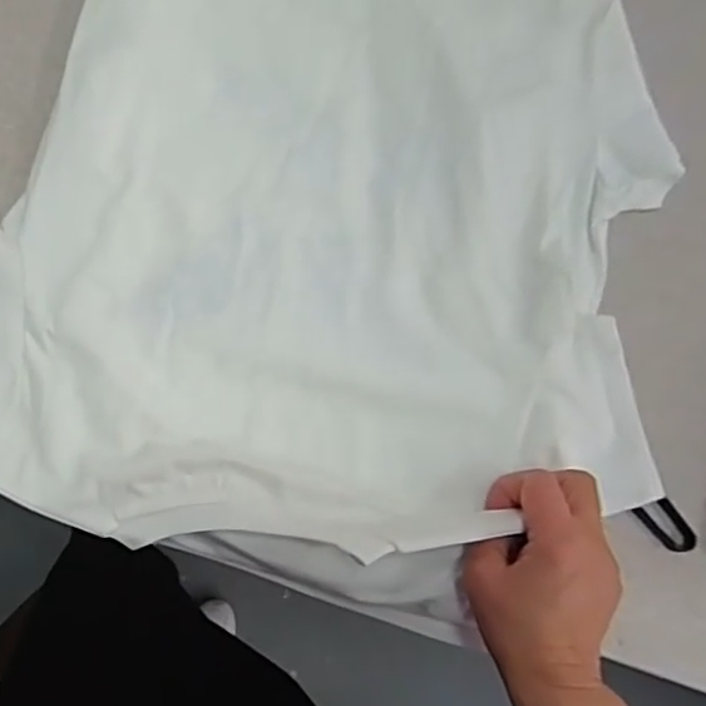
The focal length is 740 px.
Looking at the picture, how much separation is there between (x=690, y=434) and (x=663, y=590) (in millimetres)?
100

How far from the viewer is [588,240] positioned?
53.8 centimetres

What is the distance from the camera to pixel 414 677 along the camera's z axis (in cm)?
124.5

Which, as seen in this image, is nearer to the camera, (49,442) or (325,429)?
(49,442)

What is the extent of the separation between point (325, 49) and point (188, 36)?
0.295 feet

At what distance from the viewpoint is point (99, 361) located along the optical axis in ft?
1.410

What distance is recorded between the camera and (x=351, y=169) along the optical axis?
0.504 meters

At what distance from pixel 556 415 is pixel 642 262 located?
5.12 inches

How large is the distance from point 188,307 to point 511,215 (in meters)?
0.210

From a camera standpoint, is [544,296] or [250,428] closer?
[250,428]

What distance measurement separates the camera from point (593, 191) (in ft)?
1.788

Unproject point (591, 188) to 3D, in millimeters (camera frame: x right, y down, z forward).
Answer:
(143, -102, 545)

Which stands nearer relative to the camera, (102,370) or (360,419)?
(102,370)

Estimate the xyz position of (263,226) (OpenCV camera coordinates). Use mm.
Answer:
(-61, -78, 479)

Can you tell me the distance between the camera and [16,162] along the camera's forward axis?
17.76 inches

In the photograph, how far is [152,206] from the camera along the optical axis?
45.8 cm

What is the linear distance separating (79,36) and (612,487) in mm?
440

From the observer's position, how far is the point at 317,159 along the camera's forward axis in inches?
19.69

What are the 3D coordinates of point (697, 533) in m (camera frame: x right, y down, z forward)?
(0.205, 0.118, 0.520)

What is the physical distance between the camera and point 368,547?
422 mm

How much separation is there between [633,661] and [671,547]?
0.245 ft
